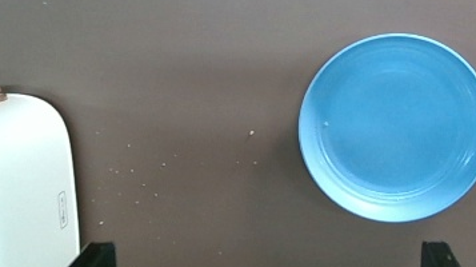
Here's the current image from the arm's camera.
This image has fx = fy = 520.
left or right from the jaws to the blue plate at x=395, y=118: right
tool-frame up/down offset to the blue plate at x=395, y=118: down 0.034 m
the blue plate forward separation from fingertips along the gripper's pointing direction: 0.378 m
